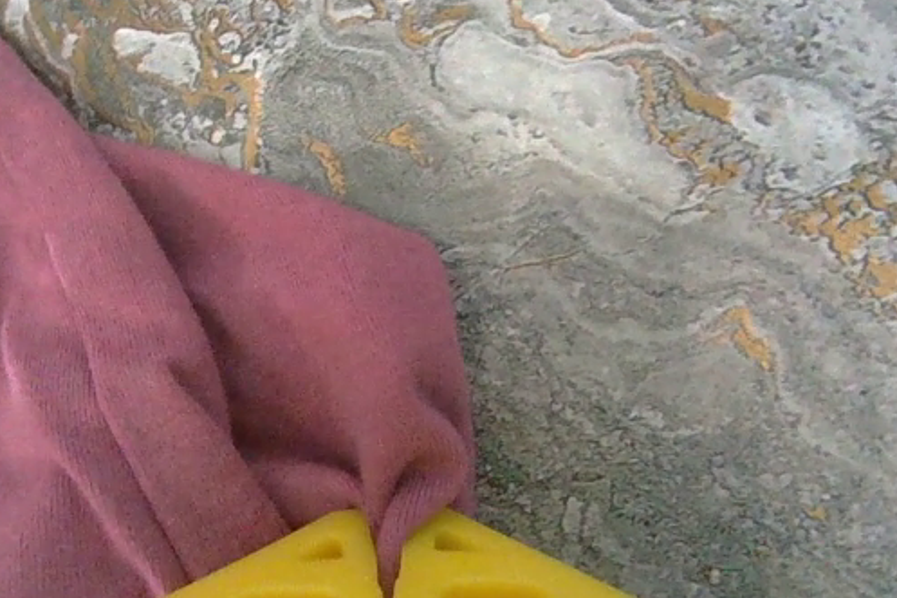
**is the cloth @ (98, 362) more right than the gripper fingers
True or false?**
false

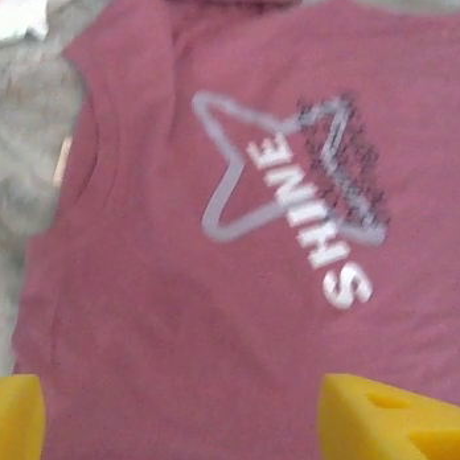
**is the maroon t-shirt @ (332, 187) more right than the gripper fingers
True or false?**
true

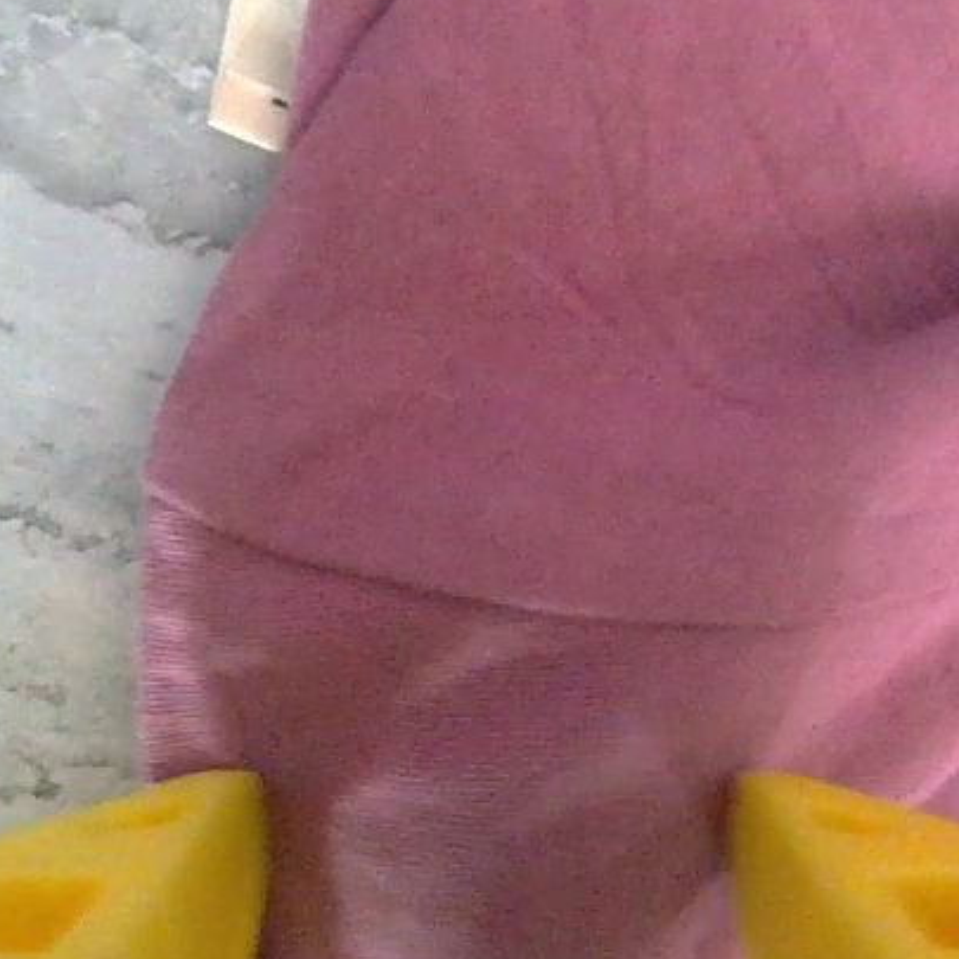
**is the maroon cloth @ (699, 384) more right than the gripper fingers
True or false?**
true

